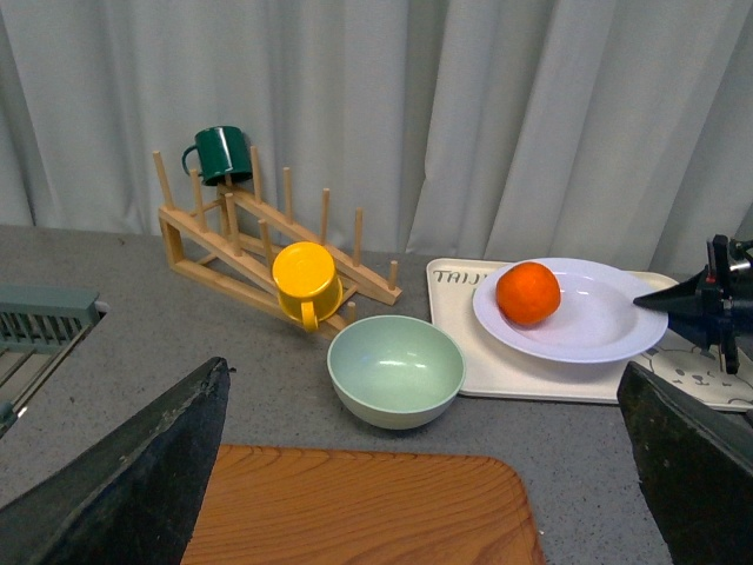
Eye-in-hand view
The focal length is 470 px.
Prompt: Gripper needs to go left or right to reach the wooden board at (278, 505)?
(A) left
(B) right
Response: A

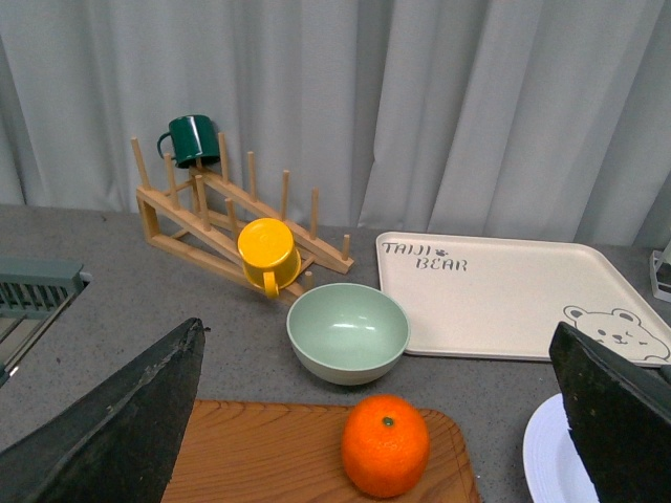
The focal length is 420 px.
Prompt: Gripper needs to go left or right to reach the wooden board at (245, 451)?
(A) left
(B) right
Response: A

